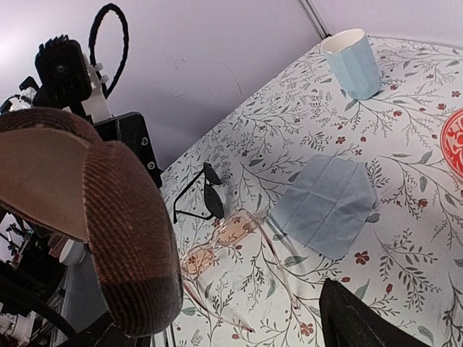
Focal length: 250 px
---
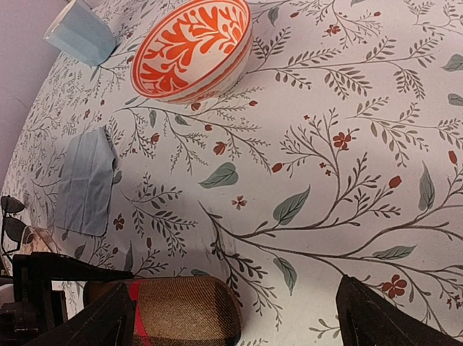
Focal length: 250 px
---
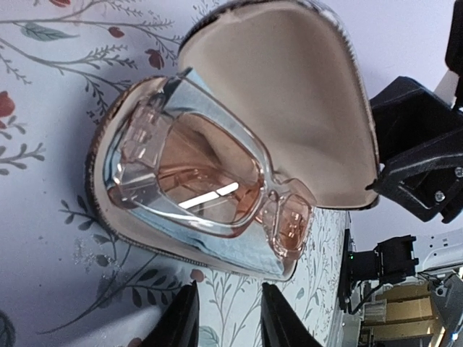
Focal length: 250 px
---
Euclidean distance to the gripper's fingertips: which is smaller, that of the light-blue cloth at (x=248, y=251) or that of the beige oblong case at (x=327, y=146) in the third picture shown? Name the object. The light-blue cloth.
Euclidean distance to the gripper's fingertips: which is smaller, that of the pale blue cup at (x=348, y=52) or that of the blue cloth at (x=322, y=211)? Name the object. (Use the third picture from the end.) The blue cloth.
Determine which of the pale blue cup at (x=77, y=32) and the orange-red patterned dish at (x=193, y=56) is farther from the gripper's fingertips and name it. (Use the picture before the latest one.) The pale blue cup.
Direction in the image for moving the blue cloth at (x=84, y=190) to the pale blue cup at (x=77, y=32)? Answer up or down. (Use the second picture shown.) Up.
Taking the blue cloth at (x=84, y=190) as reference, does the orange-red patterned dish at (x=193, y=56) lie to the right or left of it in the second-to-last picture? Right.
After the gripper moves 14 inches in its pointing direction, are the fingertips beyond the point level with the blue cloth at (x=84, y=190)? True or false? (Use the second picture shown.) True.
